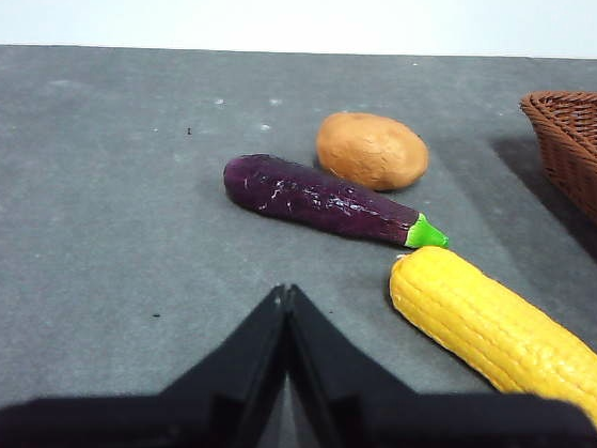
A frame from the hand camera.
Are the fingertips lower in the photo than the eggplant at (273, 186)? Yes.
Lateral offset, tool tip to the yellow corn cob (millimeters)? Right 111 mm.
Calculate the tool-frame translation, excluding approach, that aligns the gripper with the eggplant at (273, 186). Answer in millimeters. Left 9 mm, down 39 mm.
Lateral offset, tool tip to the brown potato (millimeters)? Right 68 mm.
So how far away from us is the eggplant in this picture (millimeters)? 347 mm.
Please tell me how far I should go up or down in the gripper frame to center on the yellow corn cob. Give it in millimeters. Down 72 mm.
